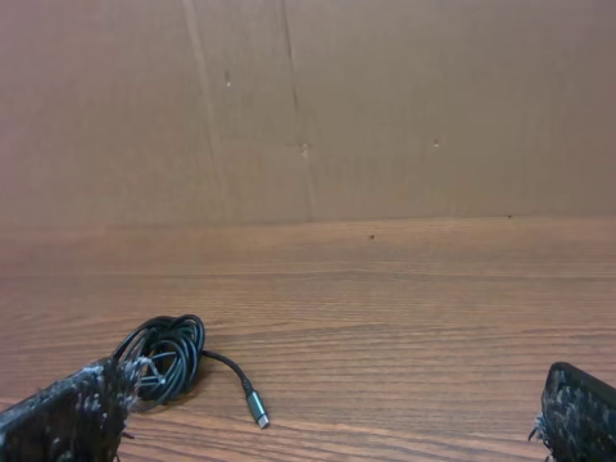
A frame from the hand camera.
Estimate depth: pixel (113,393). Roughly is fine. Reply in plain English.
The distance between the lens and pixel (113,393) is 9 cm.

At what distance from the camera does pixel (546,259) appear? Roughly is fine. Reply in plain English.
From the lens, pixel (546,259) is about 46 cm away.

Between pixel (272,126) and pixel (104,413), which is further from where the shot was taken? Reply in plain English.
Of the two, pixel (104,413) and pixel (272,126), the farther is pixel (272,126).

How far away does pixel (102,244) sit from the point where this was shot? Roughly is fine. Reply in plain English.
The camera is separated from pixel (102,244) by 71 cm.

